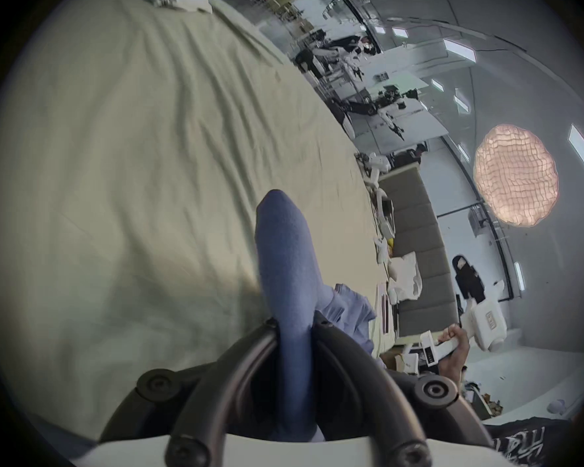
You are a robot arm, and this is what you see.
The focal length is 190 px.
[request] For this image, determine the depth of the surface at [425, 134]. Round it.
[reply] 216 cm.
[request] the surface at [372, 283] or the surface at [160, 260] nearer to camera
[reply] The surface at [160, 260].
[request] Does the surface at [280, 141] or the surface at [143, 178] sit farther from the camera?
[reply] The surface at [280, 141].
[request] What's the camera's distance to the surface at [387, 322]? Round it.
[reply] 66 cm.
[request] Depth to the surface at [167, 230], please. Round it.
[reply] 14 cm.
